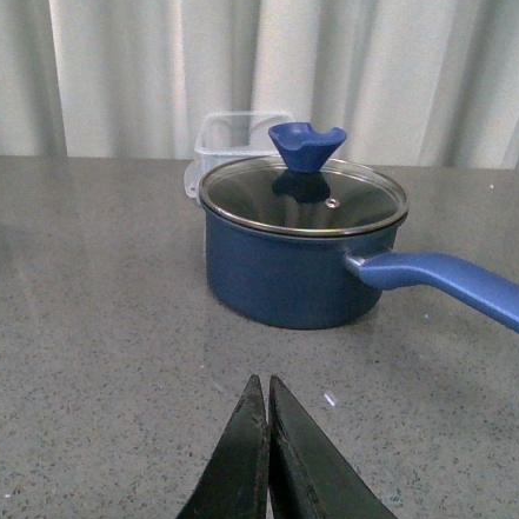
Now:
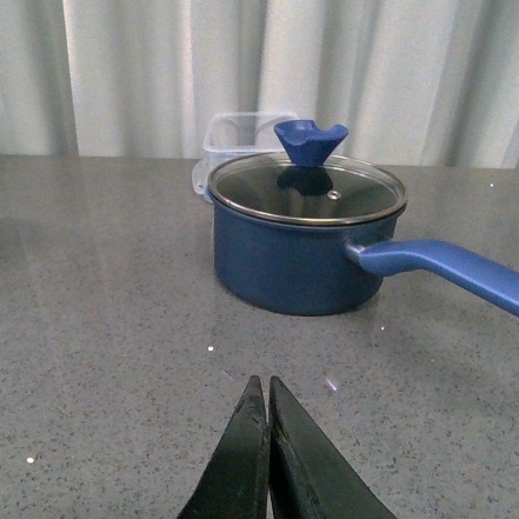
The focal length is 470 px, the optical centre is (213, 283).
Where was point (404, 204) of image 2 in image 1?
[405, 212]
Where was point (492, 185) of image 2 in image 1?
[492, 186]
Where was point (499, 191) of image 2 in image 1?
[499, 192]
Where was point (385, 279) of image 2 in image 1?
[385, 291]
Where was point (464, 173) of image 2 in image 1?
[463, 174]
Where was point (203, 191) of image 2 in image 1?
[195, 194]
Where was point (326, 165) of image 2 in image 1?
[323, 169]
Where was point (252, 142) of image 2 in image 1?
[246, 142]
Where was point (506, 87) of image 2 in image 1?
[506, 86]
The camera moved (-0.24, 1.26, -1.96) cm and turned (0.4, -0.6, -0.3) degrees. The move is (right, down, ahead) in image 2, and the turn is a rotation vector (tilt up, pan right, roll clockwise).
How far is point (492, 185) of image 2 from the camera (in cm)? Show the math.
Match in image 1: (492, 186)
Lens distortion: small
Corrected for the turn = (492, 186) rotated by (-0.4, 0.6, 0.3) degrees = (499, 190)
Disparity in x = 499 − 492 = 7 px, too small to triangulate
Depth by eye ≈ 66.8 cm
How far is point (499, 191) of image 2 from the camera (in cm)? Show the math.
Match in image 1: (499, 192)
Lens distortion: small
Corrected for the turn = (499, 192) rotated by (-0.4, 0.6, 0.3) degrees = (506, 196)
Disparity in x = 506 − 499 = 7 px, too small to triangulate
Depth by eye ≈ 65.0 cm
